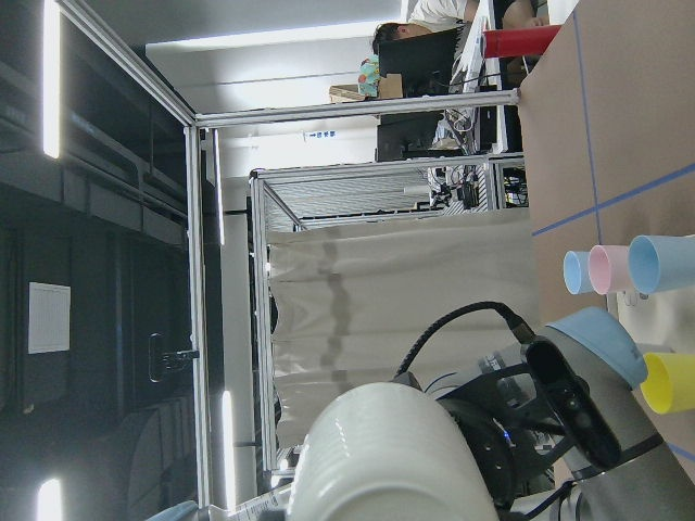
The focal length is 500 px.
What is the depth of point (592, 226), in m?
0.980
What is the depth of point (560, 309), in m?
1.184
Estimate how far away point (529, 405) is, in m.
0.345
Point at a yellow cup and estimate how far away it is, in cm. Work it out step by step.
Position in the image: (669, 384)
Edge pixels: (667, 353), (667, 413)
Apparent span = 413 - 353 = 60 px
True span: about 7.2 cm
Distance = focal length * true span / apparent span = 500 * 7.2 / 60 = 60.0 cm
